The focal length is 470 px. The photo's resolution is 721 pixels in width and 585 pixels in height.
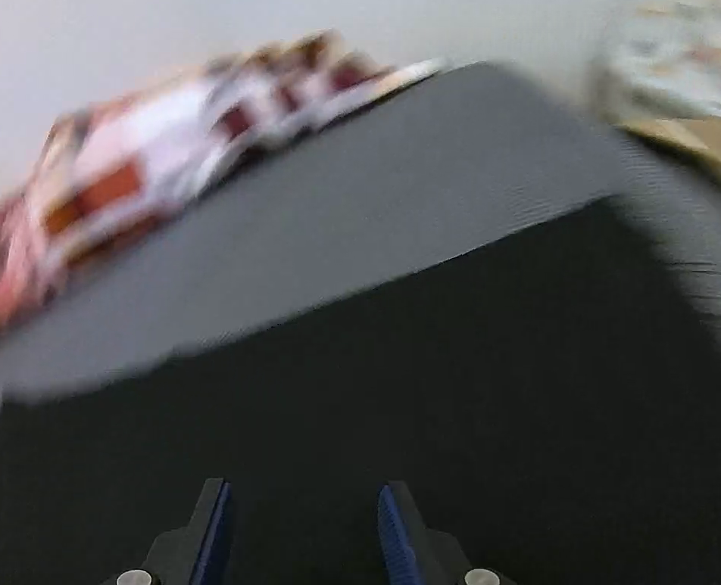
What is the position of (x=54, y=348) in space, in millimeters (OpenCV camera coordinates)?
(-344, 52, 447)

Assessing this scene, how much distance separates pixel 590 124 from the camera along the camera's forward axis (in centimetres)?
30.9

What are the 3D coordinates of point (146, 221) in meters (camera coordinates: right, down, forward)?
(-0.258, -0.095, 0.530)

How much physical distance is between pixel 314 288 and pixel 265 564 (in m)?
0.168

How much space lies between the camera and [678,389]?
0.139 m

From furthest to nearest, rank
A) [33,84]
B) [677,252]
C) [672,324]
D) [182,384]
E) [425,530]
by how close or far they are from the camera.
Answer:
[33,84], [182,384], [677,252], [672,324], [425,530]

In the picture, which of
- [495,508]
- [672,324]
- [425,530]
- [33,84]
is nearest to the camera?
[425,530]

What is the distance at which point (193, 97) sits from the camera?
1.736 feet

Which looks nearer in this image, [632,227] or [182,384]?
[632,227]

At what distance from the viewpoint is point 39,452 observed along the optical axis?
0.907ft

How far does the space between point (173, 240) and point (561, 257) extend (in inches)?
16.21

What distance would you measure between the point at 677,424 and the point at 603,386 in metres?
0.033

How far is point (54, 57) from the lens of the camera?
54.0 cm

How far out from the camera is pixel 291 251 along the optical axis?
340mm

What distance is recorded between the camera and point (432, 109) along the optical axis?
1.444ft

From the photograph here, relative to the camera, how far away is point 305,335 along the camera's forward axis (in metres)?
0.247

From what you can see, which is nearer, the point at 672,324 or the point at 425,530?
the point at 425,530

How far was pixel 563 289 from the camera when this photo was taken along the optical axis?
195mm

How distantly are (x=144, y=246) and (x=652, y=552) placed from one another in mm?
560

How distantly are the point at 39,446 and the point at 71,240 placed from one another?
322mm

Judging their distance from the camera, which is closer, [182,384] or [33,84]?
[182,384]

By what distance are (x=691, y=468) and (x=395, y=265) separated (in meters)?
0.189

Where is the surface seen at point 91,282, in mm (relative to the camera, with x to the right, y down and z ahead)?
(-346, -24, 537)
